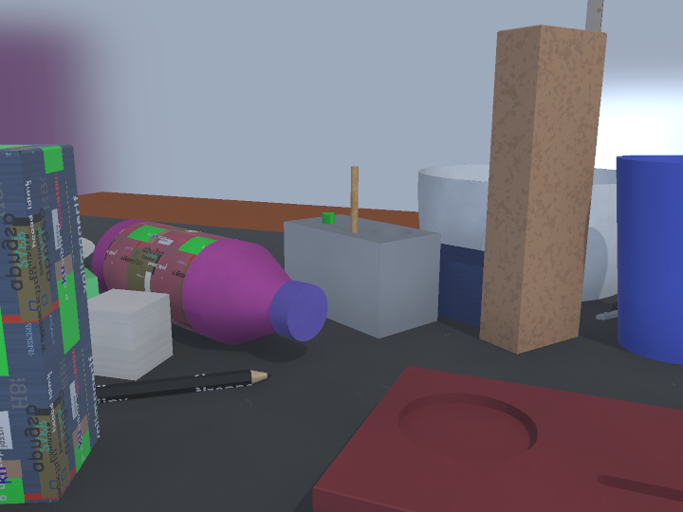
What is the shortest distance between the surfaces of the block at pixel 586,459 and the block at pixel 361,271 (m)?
approx. 0.102 m
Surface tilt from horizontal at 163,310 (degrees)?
approx. 90°
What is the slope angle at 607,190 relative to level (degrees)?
approx. 90°
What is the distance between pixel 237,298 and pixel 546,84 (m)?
approx. 0.194 m
